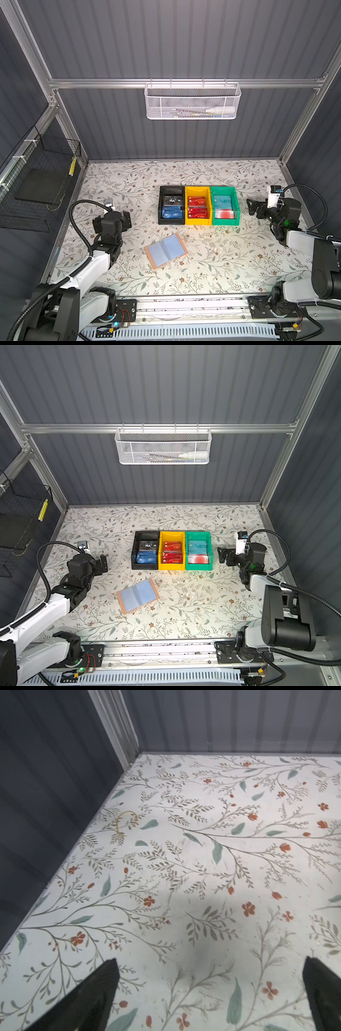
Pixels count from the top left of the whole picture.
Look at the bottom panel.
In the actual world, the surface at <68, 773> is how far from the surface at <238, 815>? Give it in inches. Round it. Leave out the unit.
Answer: 13
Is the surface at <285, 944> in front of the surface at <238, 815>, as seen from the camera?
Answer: yes
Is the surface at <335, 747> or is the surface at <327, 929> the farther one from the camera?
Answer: surface at <335, 747>
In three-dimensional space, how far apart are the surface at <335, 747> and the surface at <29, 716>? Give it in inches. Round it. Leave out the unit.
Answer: 22
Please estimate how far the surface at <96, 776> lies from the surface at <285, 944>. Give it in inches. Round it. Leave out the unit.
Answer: 19
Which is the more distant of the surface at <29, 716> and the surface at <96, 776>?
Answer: surface at <96, 776>
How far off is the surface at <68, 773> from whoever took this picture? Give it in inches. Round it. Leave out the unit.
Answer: 16
